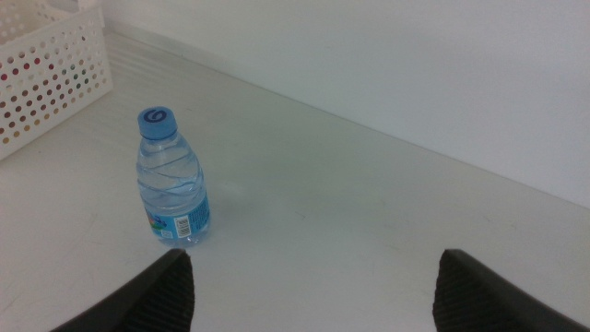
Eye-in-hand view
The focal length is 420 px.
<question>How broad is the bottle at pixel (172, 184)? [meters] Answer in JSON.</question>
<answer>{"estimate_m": 0.062}</answer>
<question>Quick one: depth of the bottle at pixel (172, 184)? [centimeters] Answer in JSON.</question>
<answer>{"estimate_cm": 39.7}</answer>
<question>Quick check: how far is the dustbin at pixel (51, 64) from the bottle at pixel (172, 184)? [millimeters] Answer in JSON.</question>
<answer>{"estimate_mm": 298}</answer>
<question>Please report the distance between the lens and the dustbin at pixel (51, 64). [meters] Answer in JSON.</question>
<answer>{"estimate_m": 0.551}</answer>
